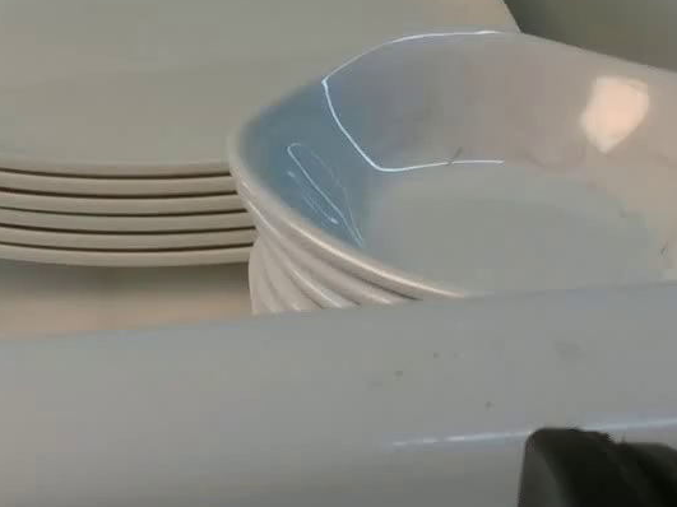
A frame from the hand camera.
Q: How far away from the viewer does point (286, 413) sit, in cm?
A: 14
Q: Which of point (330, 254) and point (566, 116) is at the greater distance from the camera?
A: point (566, 116)
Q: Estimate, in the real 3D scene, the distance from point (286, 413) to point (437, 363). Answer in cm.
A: 2
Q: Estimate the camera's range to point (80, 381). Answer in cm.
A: 14
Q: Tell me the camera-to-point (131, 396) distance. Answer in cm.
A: 14
